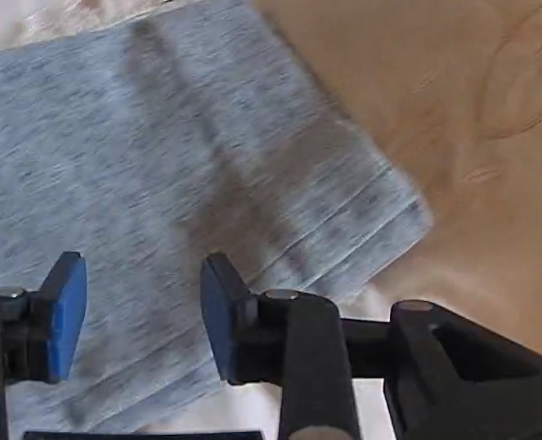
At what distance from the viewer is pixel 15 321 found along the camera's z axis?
3.62 inches

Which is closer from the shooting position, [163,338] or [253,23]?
[163,338]

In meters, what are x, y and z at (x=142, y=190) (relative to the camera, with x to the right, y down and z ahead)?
(-0.050, -0.011, 0.235)

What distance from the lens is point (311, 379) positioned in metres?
0.076

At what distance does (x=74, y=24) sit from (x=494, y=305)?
0.225 metres

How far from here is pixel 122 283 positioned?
0.216 metres

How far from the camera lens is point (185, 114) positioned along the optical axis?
9.94 inches

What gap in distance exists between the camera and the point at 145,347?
0.677 ft

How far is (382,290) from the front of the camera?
23.1 centimetres

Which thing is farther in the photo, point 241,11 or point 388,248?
point 241,11

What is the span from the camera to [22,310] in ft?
0.308

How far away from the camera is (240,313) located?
0.102 metres

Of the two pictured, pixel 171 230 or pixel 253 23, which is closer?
pixel 171 230

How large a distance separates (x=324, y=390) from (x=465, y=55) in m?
0.209

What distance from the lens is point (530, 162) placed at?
0.764 feet

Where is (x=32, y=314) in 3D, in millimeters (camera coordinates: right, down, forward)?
(-39, 17, 95)

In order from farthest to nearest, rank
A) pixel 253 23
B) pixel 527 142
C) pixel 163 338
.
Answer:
1. pixel 253 23
2. pixel 527 142
3. pixel 163 338

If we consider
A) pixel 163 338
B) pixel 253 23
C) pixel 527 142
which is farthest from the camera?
pixel 253 23

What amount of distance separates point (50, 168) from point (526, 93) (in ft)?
0.643

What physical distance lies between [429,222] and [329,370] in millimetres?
165

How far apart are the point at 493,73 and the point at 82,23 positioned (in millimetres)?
188

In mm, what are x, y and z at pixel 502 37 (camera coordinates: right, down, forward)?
(101, -73, 239)

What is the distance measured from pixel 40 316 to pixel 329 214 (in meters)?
0.150
